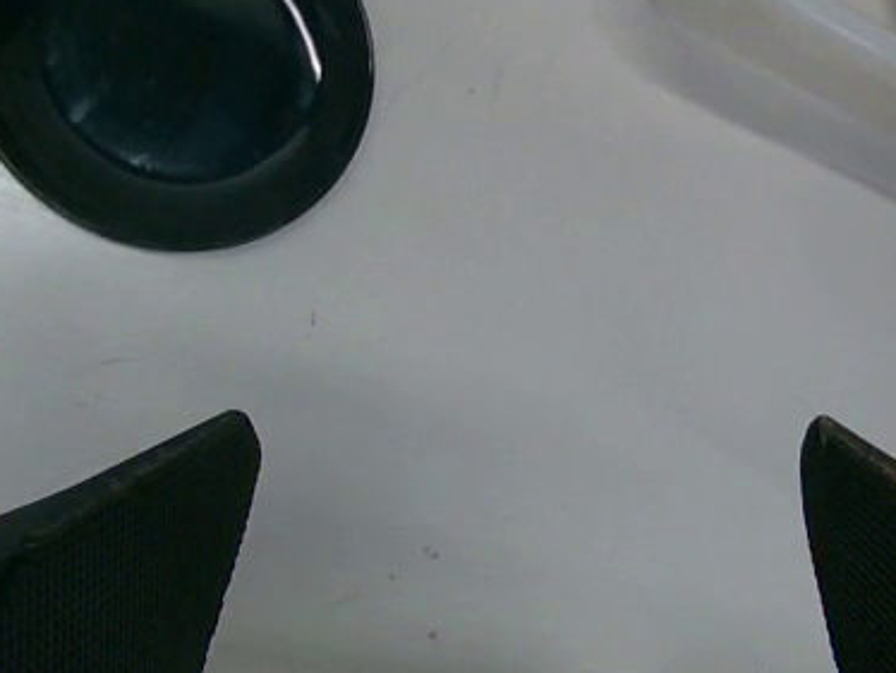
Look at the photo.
What's the sideways correction so the jaws line up with the black plate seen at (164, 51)? No need to be exact. -> Probably 149 mm to the left.
By how much should the gripper move forward to bring its tips level with the black plate? No need to be exact. -> Looks like 226 mm.
